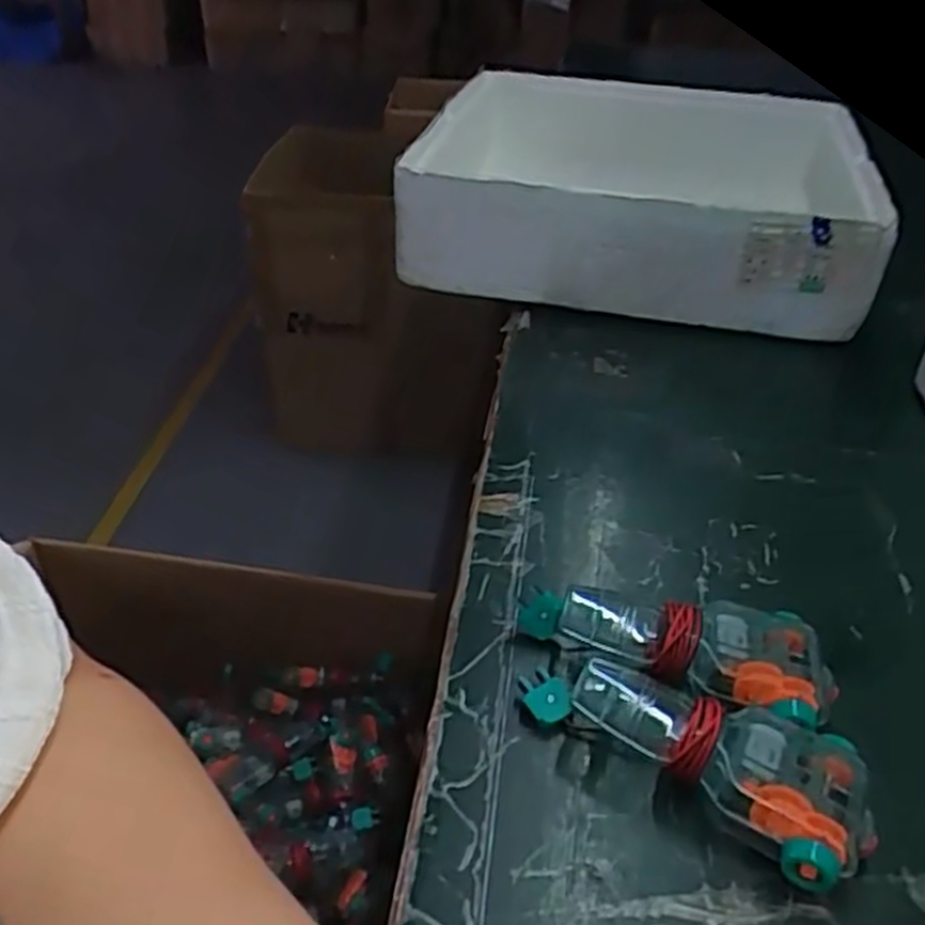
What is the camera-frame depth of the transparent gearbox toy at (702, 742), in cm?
36.3
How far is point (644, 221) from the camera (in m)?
0.77
